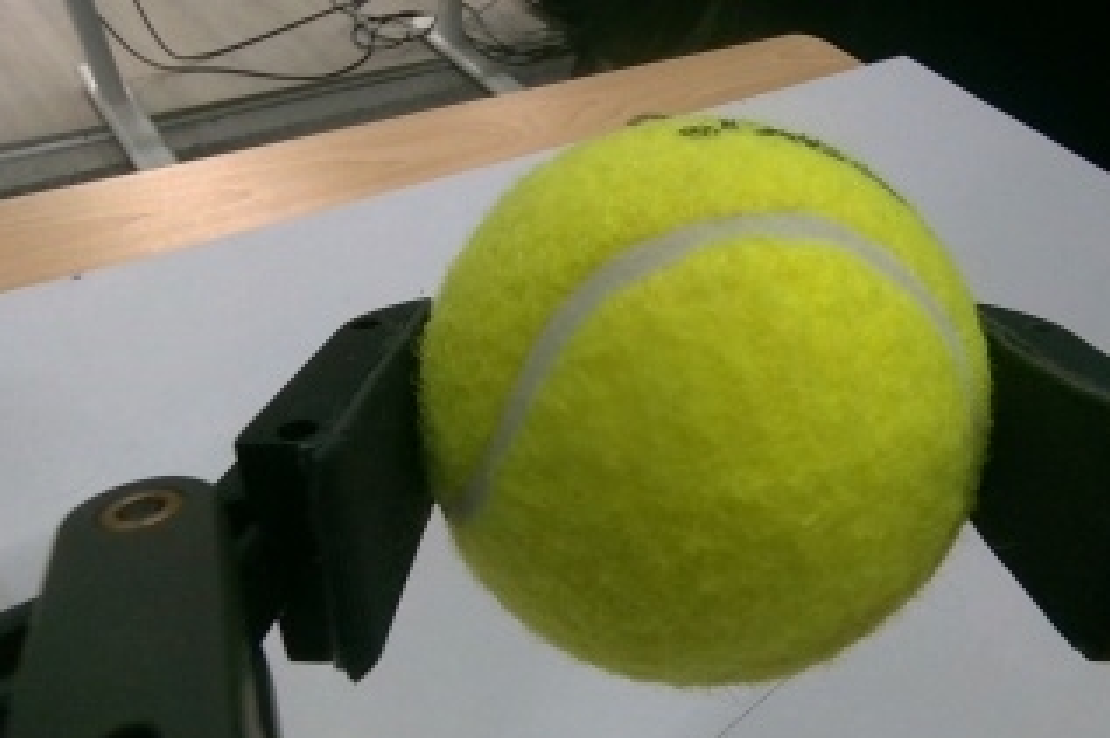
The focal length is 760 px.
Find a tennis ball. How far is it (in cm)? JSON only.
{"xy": [709, 372], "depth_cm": 6.0}
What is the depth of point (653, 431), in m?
0.061
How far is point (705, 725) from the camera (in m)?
0.231
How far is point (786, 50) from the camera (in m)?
0.655
